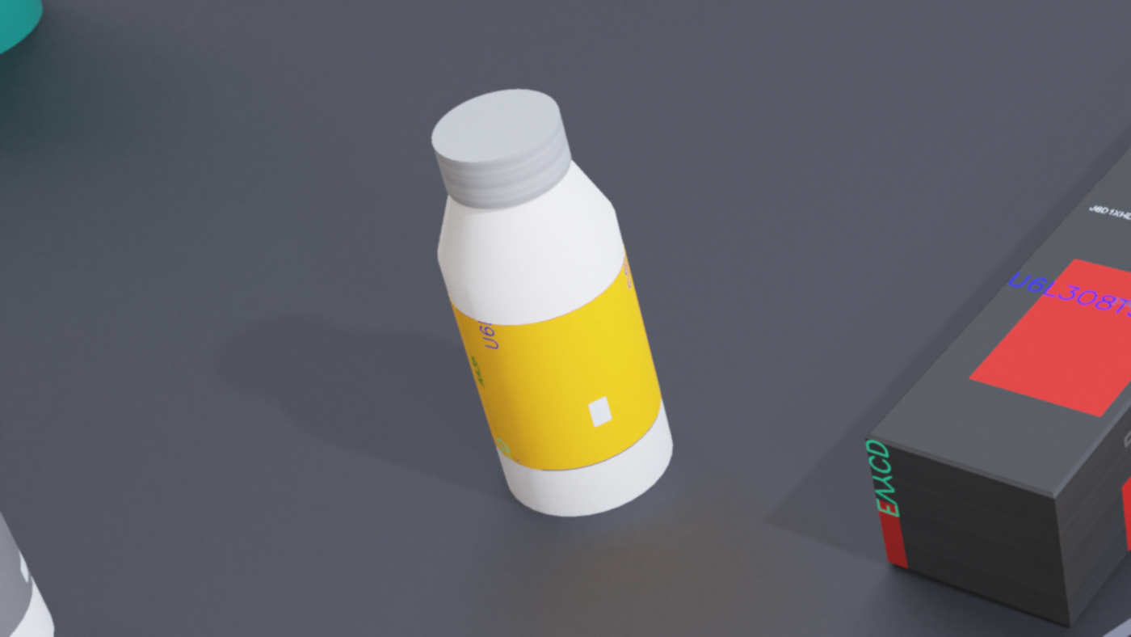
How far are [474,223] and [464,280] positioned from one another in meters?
0.015

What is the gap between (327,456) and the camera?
60.4 cm

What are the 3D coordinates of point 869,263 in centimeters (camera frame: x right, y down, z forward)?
(8.3, -1.5, 61.9)

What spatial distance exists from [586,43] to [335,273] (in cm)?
13.3

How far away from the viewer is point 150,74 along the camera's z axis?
803mm

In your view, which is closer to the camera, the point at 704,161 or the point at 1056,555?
the point at 1056,555

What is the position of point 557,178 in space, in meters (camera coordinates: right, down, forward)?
(-0.002, -0.032, 0.519)

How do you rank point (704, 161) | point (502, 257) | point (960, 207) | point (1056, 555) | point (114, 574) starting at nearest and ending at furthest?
point (1056, 555) → point (502, 257) → point (114, 574) → point (960, 207) → point (704, 161)

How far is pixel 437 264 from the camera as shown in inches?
26.21

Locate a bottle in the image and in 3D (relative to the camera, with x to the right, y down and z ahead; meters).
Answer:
(547, 310), at (-0.004, -0.002, 0.525)

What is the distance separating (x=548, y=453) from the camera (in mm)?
551

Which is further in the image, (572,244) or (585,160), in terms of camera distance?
(585,160)

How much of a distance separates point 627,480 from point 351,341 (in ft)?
0.389

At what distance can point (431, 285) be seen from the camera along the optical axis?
0.658 meters

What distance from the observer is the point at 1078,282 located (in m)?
0.528

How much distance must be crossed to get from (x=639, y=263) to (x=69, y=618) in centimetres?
18.6

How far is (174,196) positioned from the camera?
731 millimetres

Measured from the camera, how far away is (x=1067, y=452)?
1.585 feet
